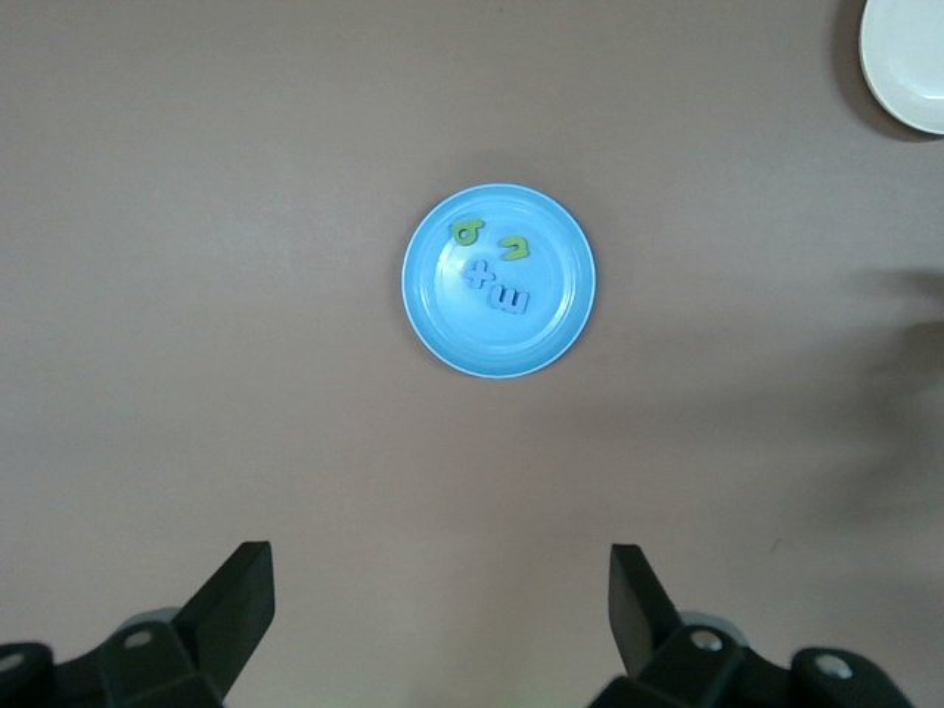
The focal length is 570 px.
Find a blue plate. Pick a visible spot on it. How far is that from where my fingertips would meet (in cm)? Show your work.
Where the fingertips would meet: pixel (440, 576), depth ≈ 16.4 cm
Blue plate: pixel (499, 273), depth ≈ 60.6 cm
Ahead = object depth − fingertip depth = 60.6 − 16.4 = 44.2 cm
Right of the fingertips ≈ 3.4 cm
Down from the fingertips ≈ -15.4 cm
Distance = √(ahead² + right² + down²) = √(44.2² + 3.4² + (-15.4)²) = 46.9 cm
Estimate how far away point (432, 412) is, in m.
0.64
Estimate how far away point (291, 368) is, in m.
0.63
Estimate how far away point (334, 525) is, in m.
0.66
